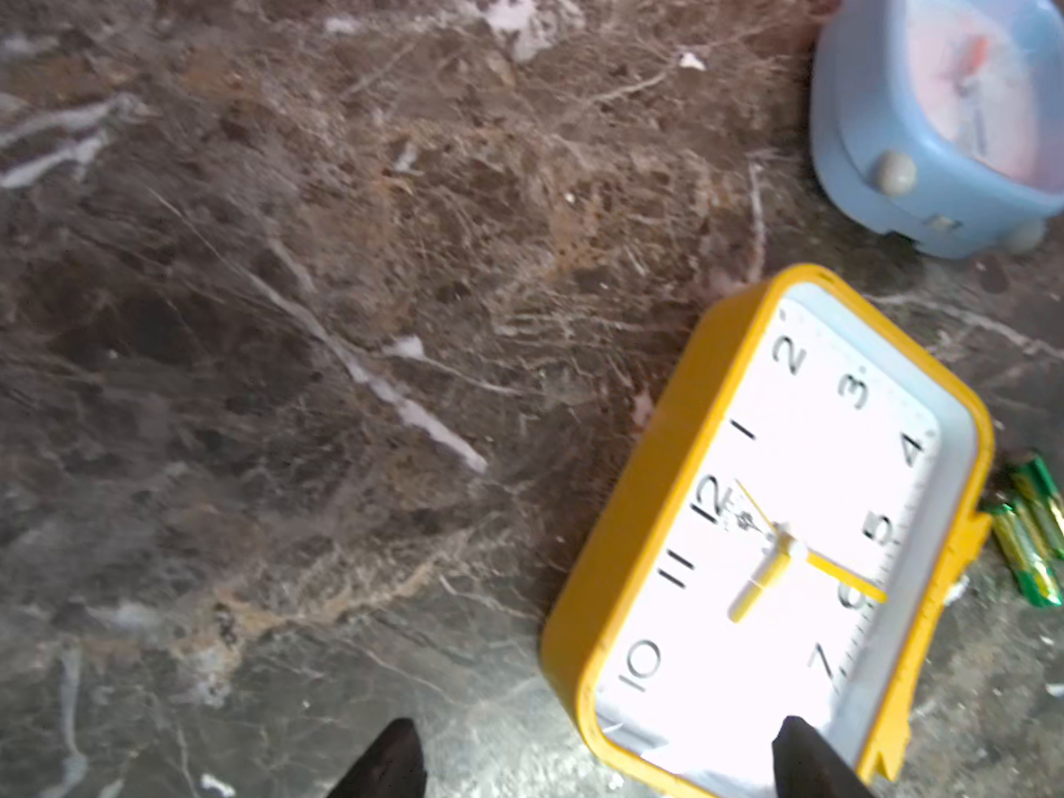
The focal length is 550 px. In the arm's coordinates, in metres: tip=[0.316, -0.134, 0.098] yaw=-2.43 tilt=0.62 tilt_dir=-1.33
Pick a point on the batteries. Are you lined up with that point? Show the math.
Batteries: pixel (1017, 531)
Spot straight below the gripper: (512, 625)
Offset right in the image ~ 0.206 m
Offset up in the image ~ 0.024 m
Image right, in the arm's axes = (cos(yaw), sin(yaw)) = (cos(-2.43), sin(-2.43)) = (-0.757, -0.653)
Image up, in the arm's axes = (-sin(yaw), cos(yaw)) = (0.653, -0.757)
Move = offset right * image right + offset up * image up = 0.206 * (-0.757, -0.653) + 0.024 * (0.653, -0.757) = (-0.140, -0.153) m
New position = tip + move = (0.316, -0.134) + (-0.140, -0.153) = (0.176, -0.287) m
Distance to move = sqrt((-0.140)**2 + (-0.153)**2) = 0.207 m
Lined up (within 0.02 m)? 0.207 >= 0.02, so no
